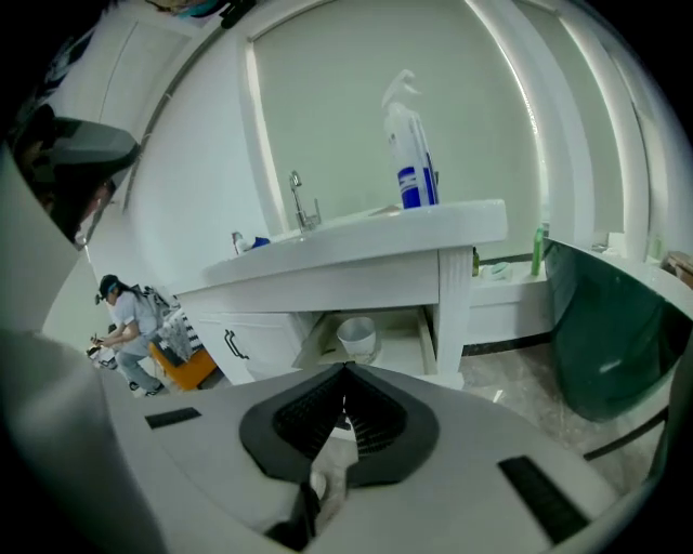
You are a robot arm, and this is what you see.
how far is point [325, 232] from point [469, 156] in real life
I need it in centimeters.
I'd say 89.8 cm.
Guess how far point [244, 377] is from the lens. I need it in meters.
Approximately 0.601 m.
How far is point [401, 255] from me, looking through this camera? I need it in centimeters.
Its depth is about 21.9 cm.
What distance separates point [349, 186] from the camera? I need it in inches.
Looks like 30.2 in.
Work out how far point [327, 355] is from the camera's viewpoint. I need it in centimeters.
About 36.8 cm from the camera.
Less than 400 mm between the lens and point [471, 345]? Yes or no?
no
